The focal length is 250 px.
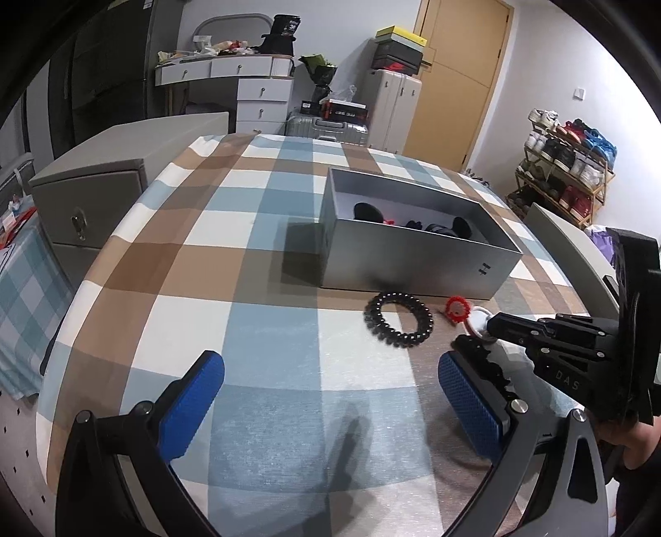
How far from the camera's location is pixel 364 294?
0.20 metres

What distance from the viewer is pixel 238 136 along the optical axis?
43.8cm

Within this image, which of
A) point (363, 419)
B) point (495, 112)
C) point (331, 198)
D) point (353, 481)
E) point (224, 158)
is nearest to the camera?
point (353, 481)

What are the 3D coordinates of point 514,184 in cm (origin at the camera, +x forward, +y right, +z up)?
(158.9, 151.6, 81.5)

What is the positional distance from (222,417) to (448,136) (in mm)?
2569

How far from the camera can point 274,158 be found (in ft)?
1.28

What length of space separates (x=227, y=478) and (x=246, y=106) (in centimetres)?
177.0

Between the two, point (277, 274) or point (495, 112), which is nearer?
point (277, 274)

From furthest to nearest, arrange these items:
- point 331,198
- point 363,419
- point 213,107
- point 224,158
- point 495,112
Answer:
point 495,112
point 213,107
point 224,158
point 331,198
point 363,419

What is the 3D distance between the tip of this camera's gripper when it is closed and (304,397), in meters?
0.04

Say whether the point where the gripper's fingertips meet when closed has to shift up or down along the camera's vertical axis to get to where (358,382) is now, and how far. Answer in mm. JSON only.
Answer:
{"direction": "down", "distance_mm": 28}

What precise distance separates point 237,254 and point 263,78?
1.59m

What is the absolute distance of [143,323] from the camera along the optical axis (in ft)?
0.47

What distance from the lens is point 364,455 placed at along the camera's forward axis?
11.8 centimetres

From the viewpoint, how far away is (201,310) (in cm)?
16.5

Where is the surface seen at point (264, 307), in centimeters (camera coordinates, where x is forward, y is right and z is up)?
(17.8, -4.8, -1.8)

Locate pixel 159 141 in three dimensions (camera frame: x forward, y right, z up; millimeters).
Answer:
(296, -278, 229)

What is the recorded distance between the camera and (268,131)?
1437 mm

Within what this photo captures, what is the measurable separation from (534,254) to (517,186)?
6.009 ft

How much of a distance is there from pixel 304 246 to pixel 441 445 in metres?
0.20

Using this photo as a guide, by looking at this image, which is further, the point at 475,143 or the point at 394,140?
the point at 475,143

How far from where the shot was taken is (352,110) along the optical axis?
119.5cm

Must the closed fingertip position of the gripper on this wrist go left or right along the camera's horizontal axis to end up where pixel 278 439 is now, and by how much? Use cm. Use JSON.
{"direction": "left", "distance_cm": 2.8}

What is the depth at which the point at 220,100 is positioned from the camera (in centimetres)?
147.5

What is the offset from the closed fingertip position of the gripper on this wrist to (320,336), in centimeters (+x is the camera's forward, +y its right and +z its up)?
(4.0, -0.7, -0.2)

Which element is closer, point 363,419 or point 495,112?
point 363,419

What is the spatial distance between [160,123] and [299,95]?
158.3cm
